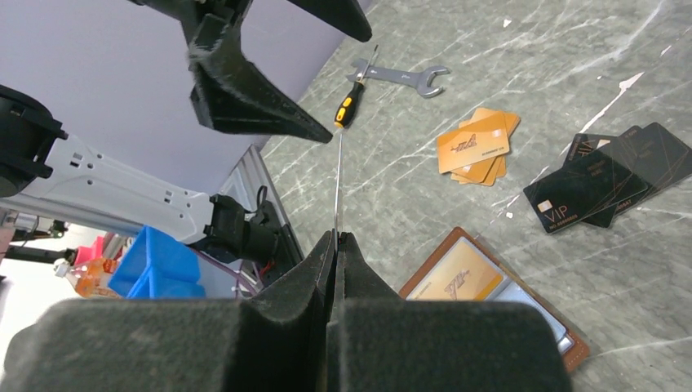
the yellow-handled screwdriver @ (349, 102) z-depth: 588 millimetres
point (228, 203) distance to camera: 533 millimetres
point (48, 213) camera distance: 571 millimetres
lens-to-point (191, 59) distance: 150 millimetres
